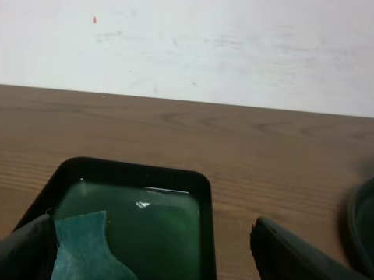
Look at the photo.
Question: How far must the end effector move forward until its tips are level with the green cloth at pixel (86, 249)? Use centimeters. Number only.
Answer: 9.8

Question: How far do I need to slide sideways to line up with the green cloth at pixel (86, 249)? Use centimeters.
Answer: left: 6.3

Question: Along the viewing direction, how far away is the dark-green rectangular tray at pixel (207, 210)? Use centimeters. Number only.
Answer: 28.8

Question: Compute the lateral displacement of the dark-green rectangular tray at pixel (207, 210) from the center of the fingertips. Use centimeters.
Answer: right: 6.1

Question: In the wrist camera's image, what's the vertical gap between the green cloth at pixel (86, 249) and the gripper's pointing direction? Use centimeters.
Answer: down: 12.6

